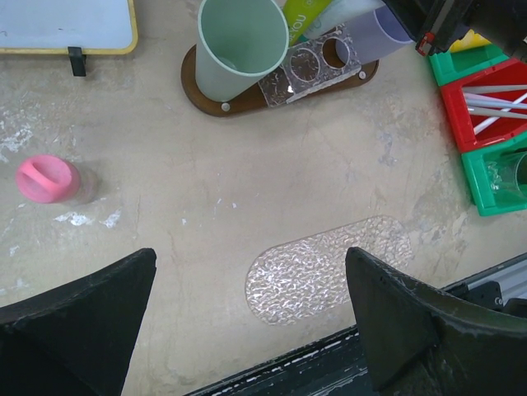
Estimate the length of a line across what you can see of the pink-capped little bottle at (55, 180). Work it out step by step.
Actual size: about 3.9 cm
Edge pixels: (55, 202), (57, 157)
Size in the image = sqrt((57 - 55)^2 + (202 - 157)^2) = 45 px
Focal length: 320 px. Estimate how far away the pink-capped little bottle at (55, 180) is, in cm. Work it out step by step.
Depth = focal length * actual size / size in the image = 320 * 3.9 / 45 = 27.7 cm
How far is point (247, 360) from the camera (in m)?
0.453
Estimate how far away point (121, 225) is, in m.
0.399
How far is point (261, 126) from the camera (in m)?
0.461
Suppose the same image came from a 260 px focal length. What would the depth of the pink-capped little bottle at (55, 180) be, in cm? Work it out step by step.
Depth = focal length * actual size / size in the image = 260 * 3.9 / 45 = 22.5 cm
